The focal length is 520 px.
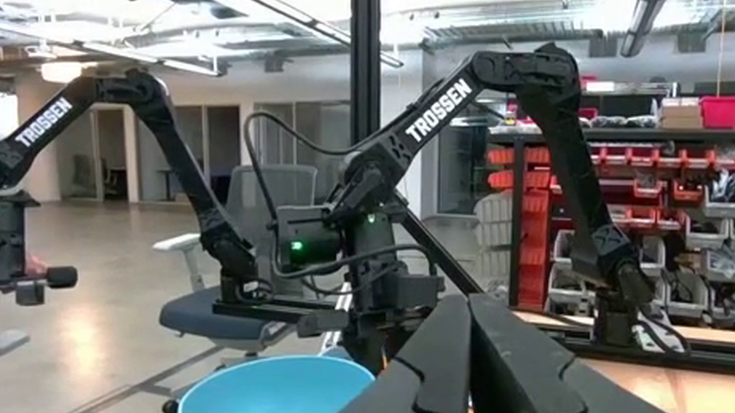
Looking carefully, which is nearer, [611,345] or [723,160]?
[611,345]

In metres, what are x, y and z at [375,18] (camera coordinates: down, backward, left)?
(-0.270, -0.749, -0.013)

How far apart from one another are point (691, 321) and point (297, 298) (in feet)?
5.862

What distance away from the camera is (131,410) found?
2233 mm

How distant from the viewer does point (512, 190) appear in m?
2.634

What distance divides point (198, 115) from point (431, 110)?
16.877 ft

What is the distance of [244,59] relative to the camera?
524.7 cm

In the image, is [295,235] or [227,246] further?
[227,246]

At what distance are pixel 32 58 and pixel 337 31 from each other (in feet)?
9.993

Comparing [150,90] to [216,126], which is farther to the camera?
[216,126]

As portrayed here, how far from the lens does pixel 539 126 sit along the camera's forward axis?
629 mm

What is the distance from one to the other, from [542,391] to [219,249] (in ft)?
2.730

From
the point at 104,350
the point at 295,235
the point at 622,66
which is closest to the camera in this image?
the point at 295,235

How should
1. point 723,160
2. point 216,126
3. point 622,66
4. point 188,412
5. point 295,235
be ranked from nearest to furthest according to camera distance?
point 188,412, point 295,235, point 723,160, point 622,66, point 216,126

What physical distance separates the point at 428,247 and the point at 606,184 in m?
1.692

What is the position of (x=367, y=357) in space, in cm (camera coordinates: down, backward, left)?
(16.2, -54.4, -0.1)

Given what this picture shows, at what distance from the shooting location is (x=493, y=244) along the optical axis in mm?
2754

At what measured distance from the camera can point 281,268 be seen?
22.31 inches

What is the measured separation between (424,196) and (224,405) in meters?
4.217

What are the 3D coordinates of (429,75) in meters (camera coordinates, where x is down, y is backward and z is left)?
(-1.279, -5.061, -0.619)

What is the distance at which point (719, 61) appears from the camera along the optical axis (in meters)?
4.124

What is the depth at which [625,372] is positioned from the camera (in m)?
0.606

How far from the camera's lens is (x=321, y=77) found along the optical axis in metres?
5.071
